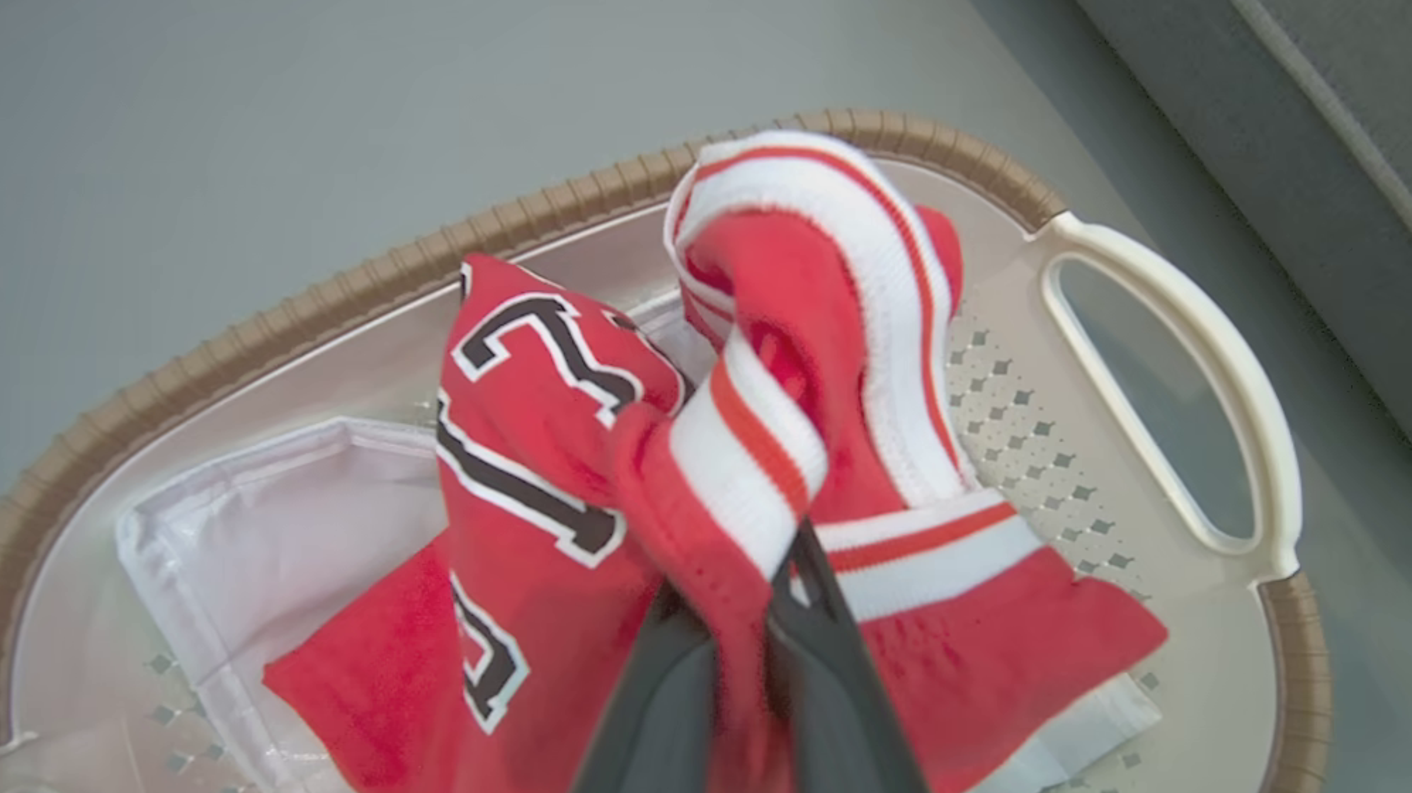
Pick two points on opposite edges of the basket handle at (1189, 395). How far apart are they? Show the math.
Physical size ≈ 10.7 cm
Edges: (1076, 218), (1297, 564)
Size in pixels = √((1297 − 1076)² + (564 − 218)²) = 411 px
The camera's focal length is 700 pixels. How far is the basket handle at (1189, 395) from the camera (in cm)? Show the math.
Depth = focal length × physical size ÷ size in pixels = 700 × 10.7 ÷ 411 = 18.2 cm
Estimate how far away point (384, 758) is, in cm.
19.2
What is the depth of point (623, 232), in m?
0.19
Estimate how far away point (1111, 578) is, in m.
0.22
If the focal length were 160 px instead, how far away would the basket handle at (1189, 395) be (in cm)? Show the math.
Depth = focal length × physical size ÷ size in pixels = 160 × 10.7 ÷ 411 = 4.2 cm
